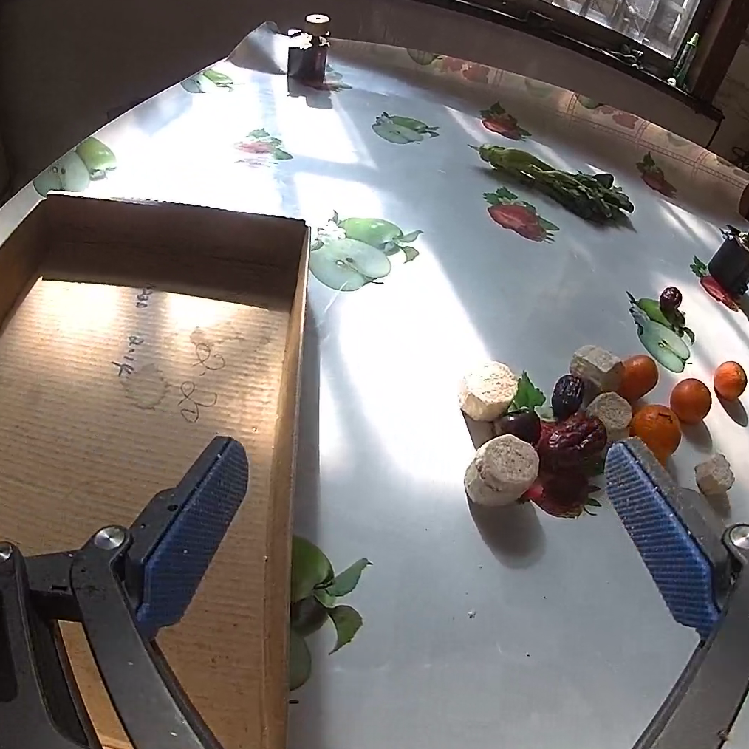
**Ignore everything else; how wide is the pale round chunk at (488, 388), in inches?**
around 1.1 in

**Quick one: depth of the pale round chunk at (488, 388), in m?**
around 0.240 m

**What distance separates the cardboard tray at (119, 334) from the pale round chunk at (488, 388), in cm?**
around 21.1 cm

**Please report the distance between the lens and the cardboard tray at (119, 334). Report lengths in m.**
around 0.215 m

